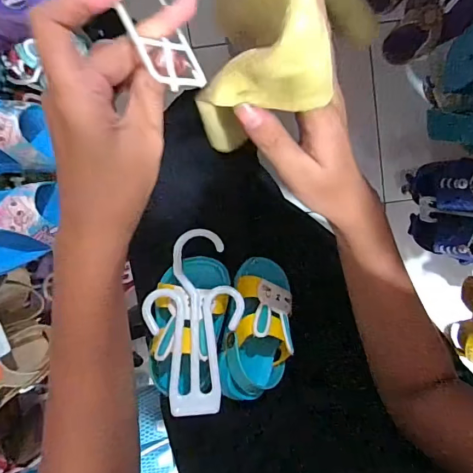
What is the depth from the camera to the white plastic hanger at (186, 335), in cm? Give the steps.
Edge pixels: (217, 234), (172, 415)
Real size parallel to the image plane ~ 16.4 cm
Apparent size = sqrt((217 - 172)**2 + (415 - 234)**2) = 187 px
Focal length ~ 420 px
Depth = focal length * real size / apparent size = 420 * 16.4 / 187 = 36.8 cm
